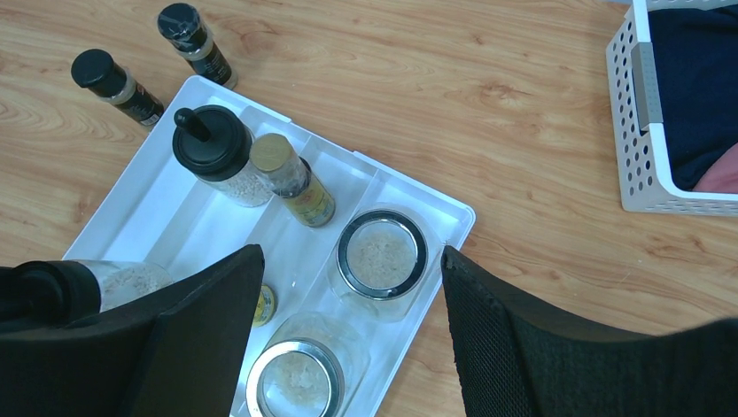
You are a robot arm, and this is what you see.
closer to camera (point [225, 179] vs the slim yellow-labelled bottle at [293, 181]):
the slim yellow-labelled bottle at [293, 181]
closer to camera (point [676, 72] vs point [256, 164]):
point [256, 164]
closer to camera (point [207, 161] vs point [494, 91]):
point [207, 161]
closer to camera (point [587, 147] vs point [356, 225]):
point [356, 225]
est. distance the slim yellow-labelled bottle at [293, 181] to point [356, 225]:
6 centimeters
